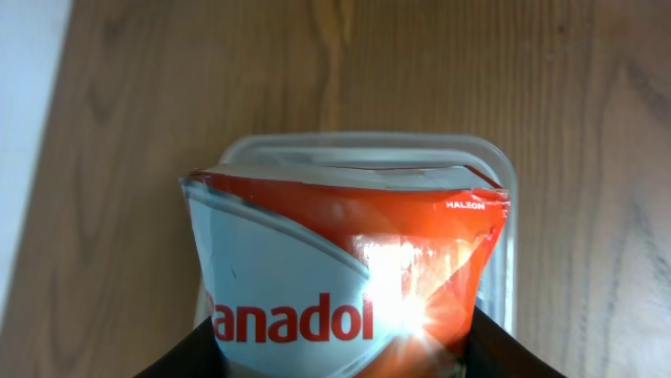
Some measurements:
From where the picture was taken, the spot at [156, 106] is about 13.0 inches away.
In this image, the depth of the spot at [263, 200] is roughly 2.5 inches.
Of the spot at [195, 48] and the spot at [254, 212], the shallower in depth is the spot at [254, 212].
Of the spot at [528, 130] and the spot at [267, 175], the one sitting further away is the spot at [528, 130].
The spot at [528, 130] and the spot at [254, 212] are 8.3 inches apart.
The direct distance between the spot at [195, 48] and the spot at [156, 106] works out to 2.7 inches.
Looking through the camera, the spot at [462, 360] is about 2.9 inches away.
